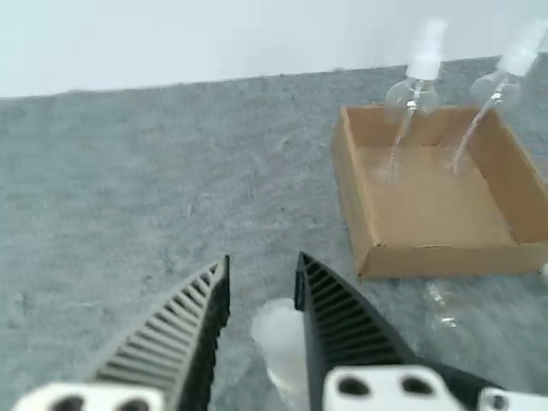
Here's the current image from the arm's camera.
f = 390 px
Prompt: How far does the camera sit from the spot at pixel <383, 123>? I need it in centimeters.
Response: Roughly 38.8 cm.

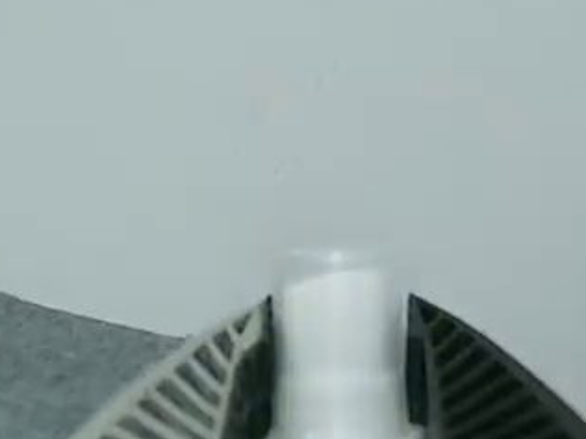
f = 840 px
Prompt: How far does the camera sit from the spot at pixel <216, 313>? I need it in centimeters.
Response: Roughly 52.0 cm.

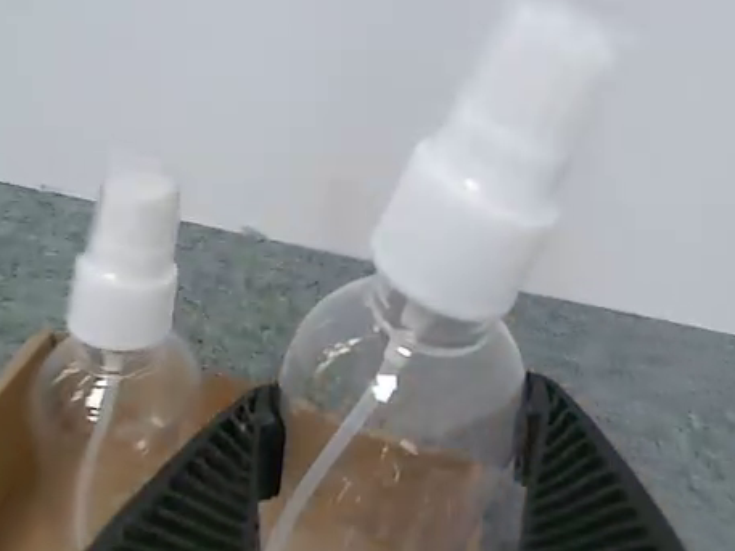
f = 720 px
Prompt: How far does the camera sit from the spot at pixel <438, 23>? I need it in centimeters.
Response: Roughly 31.8 cm.

